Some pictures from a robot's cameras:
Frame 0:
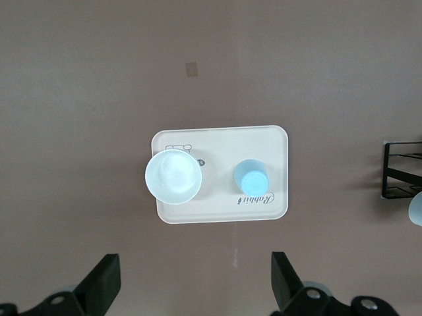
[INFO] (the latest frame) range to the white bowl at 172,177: 577 mm.
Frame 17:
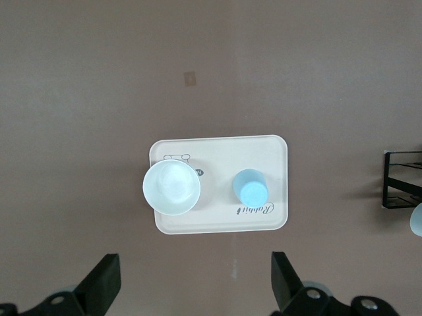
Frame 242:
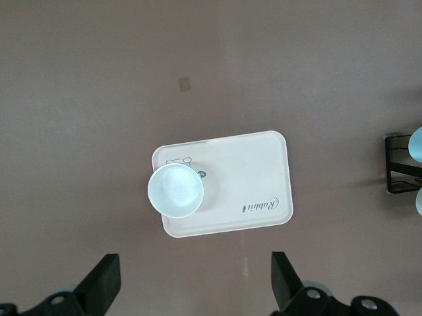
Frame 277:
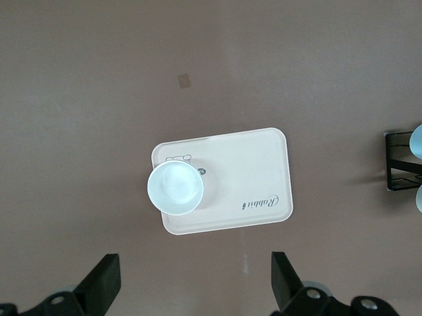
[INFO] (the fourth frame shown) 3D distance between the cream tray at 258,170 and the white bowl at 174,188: 193 mm.
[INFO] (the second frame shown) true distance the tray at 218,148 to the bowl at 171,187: 135 mm.
